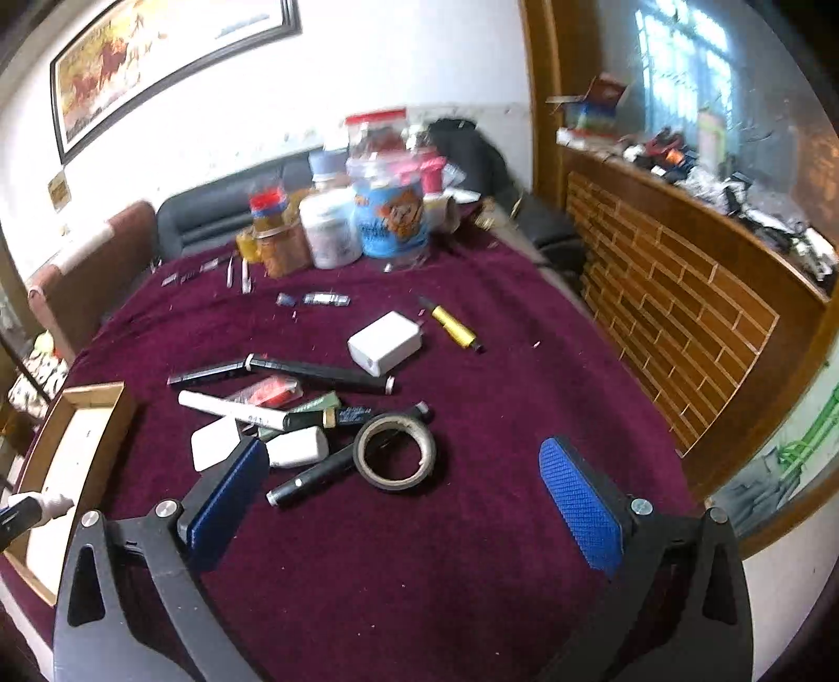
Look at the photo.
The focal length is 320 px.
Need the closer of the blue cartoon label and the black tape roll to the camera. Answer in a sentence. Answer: Depth-wise, of the blue cartoon label and the black tape roll, the nearer is the black tape roll.
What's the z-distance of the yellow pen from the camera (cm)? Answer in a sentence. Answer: The distance between the camera and the yellow pen comes out to 31.9 centimetres.
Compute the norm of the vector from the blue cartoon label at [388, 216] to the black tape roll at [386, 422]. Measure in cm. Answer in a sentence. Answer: As the crow flies, the blue cartoon label at [388, 216] to the black tape roll at [386, 422] is 27.4 centimetres.
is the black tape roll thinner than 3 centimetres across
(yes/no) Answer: No.
